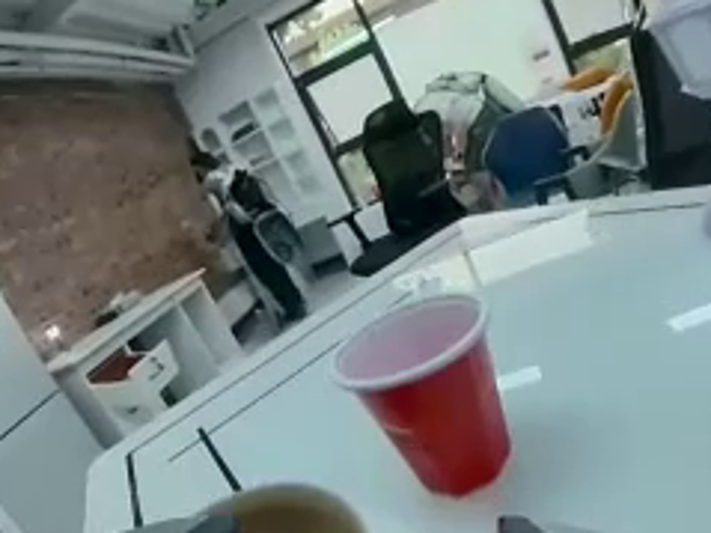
1. How wide is the cup at column 420, row 370 where the fingers would close on it (inches)?
Roughly 2.1in.
2. What's the biggest dimension of the cup at column 420, row 370 (inches)?
Roughly 3.5in.
3. From the camera, how far is the cup at column 420, row 370 (inches)?
Roughly 6.2in.
